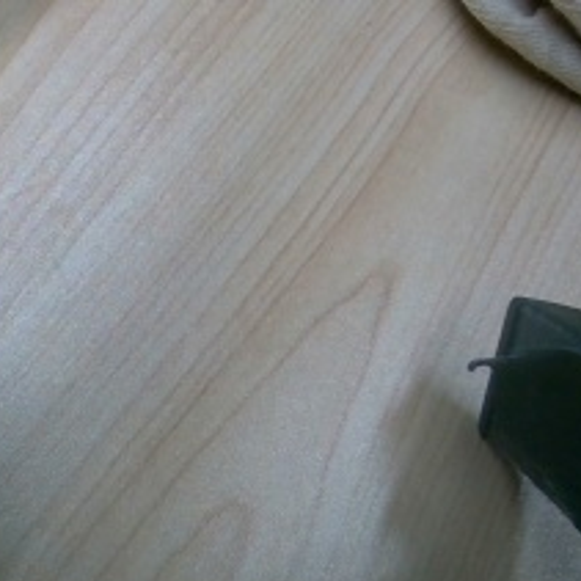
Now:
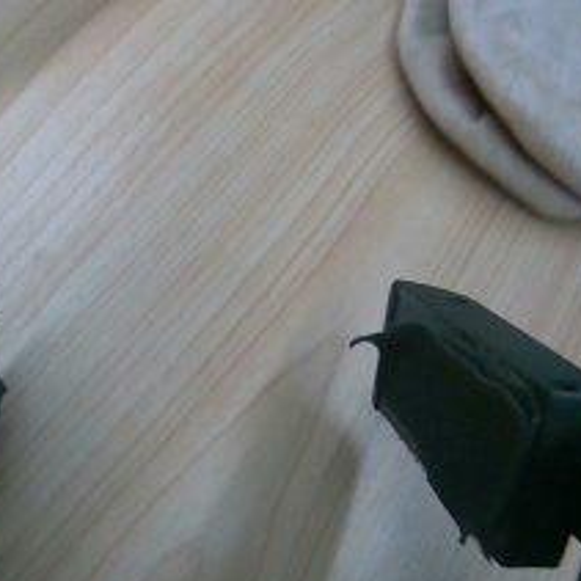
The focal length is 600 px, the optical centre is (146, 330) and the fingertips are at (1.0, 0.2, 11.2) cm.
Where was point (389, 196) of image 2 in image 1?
[437, 110]
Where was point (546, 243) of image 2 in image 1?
out of view
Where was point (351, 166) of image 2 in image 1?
[391, 81]
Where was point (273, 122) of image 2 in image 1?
[301, 42]
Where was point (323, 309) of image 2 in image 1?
[368, 239]
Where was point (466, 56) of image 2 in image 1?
out of view
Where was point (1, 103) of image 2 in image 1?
[5, 53]
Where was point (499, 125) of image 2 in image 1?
[557, 18]
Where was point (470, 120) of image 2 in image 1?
[523, 15]
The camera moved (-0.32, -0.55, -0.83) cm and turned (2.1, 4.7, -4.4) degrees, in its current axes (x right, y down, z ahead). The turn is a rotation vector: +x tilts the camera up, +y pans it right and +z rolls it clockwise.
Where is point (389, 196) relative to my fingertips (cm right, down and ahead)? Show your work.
Match in image 1: (437, 110)
Lens distortion: small
With the camera's turn undone = (437, 110) rotated by (-2.1, -4.7, 4.4) degrees = (390, 162)
Parallax in y = 162 − 196 = -34 px
Pixels from centre = 162 − 330 = -168 px
Depth = (focal length × move down − pixels from centre × move ahead) / parallax = (600 × (-0.55) − (-168) × (-0.83)) / (-34) = (-330 − 139.44) / (-34) = -469.44 / (-34) = 13.8 cm
Right of the camera = (x − centre x) × depth / focal length = (389 − 146) × 13.8 / 600 = 5.6 cm
Down from the camera = (y − centre y) × depth / focal length = (196 − 330) × 13.8 / 600 = -3.1 cm
From the fingertips = (right, down, depth) − fingertips = (5.6, -3.1, 13.8) − (1.0, 0.2, 11.2) = (4.6, -3.3, 2.6) cm
Between the fingers? no
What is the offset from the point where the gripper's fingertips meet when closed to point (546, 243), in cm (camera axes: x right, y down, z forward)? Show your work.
Match in image 1: out of view, so can't triangulate
Estimated depth ≈ 13.4 cm
Right of the camera = (x − centre x) × depth / focal length = (546 − 146) × 13.4 / 600 = 8.9 cm
Down from the camera = (y − centre y) × depth / focal length = (243 − 330) × 13.4 / 600 = -1.9 cm
From the fingertips = (right, down, depth) − fingertips = (8.9, -1.9, 13.4) − (1.0, 0.2, 11.2) = (7.9, -2.1, 2.2) cm
Between the fingers? no
